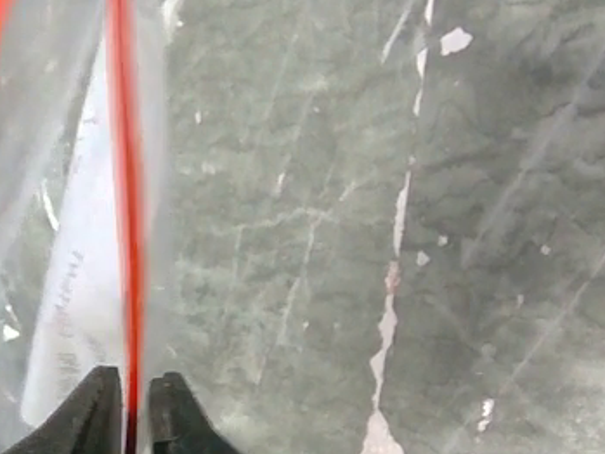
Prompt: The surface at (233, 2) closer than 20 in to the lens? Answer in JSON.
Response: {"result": true}

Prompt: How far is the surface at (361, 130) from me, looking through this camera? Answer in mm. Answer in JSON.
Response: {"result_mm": 238}

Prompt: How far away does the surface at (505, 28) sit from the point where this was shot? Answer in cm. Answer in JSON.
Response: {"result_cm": 20.7}

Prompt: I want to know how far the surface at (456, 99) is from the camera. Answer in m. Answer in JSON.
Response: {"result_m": 0.217}

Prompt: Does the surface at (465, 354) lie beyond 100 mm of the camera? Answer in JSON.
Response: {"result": true}

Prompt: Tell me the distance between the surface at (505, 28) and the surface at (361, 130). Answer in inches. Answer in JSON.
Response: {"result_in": 2.0}

